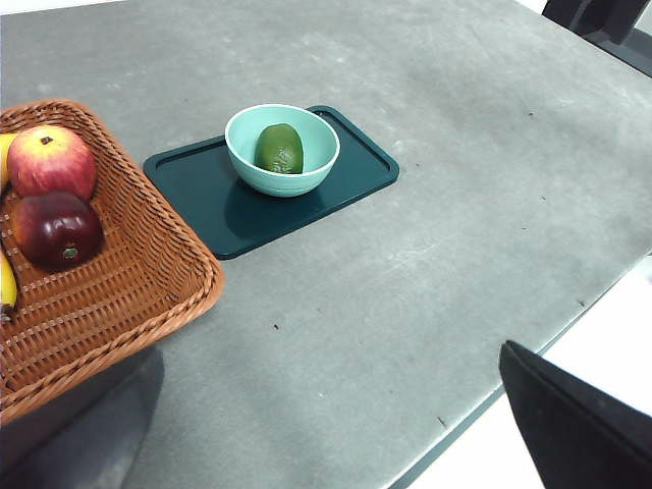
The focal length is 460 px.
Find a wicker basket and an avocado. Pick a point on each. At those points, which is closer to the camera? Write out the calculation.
Wicker basket: pixel (83, 318), depth ≈ 37.3 cm
Avocado: pixel (279, 148), depth ≈ 49.1 cm
Depths: 37.3 < 49.1
Answer: wicker basket
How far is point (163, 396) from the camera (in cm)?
35.2
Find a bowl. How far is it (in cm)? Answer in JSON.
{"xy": [320, 140], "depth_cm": 51.8}
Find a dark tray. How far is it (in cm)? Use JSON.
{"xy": [234, 218], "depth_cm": 47.4}
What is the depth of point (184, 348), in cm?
37.8
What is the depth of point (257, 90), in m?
0.633
